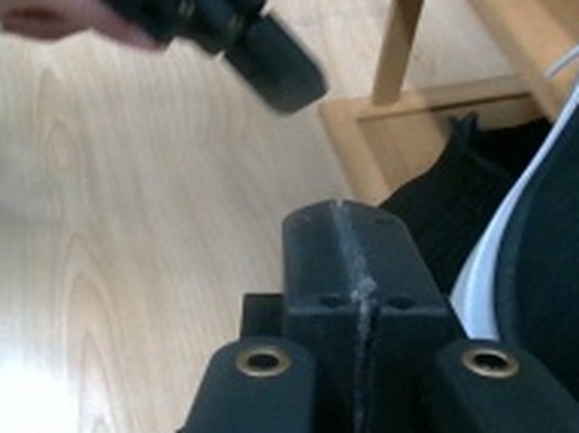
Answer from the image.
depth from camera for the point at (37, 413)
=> Approximately 327 mm
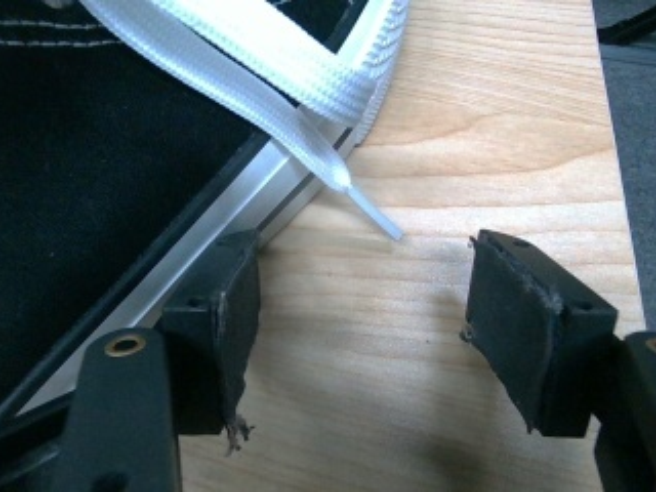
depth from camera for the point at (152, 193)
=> Approximately 82 mm
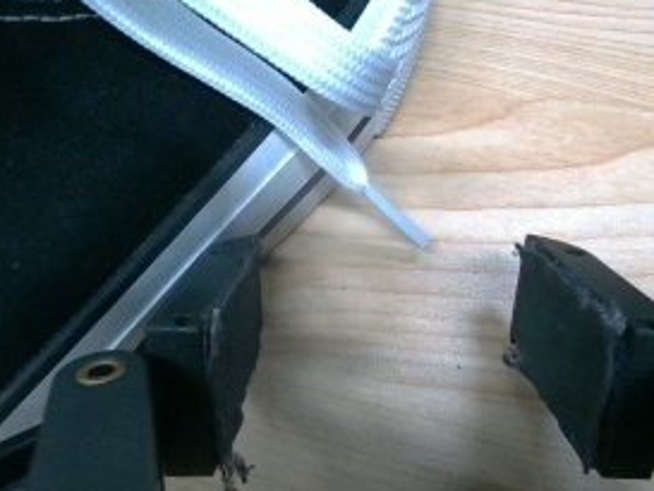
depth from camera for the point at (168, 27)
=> Approximately 82 mm
